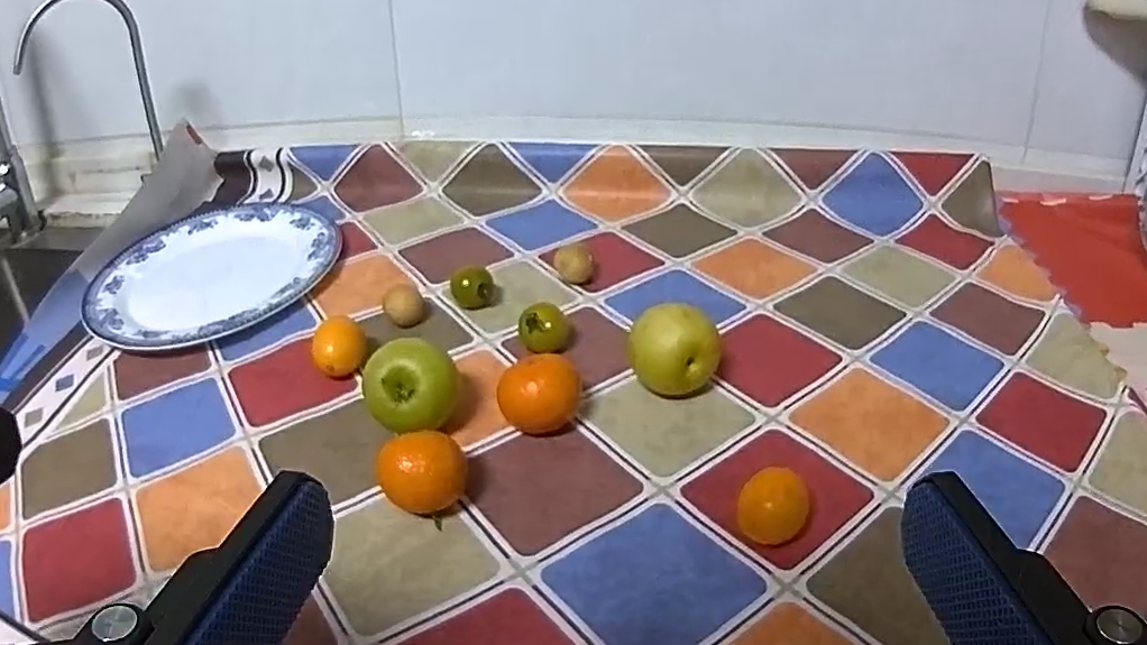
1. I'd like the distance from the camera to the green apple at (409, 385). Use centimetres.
31.8 centimetres.
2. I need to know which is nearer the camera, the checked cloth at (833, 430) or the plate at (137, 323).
The checked cloth.
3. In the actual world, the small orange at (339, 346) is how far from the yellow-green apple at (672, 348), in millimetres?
183 millimetres.
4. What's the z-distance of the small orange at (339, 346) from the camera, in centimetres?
36.3 centimetres.
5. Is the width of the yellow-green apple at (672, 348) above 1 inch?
Yes.
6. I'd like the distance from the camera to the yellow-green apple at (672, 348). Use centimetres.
34.3 centimetres.
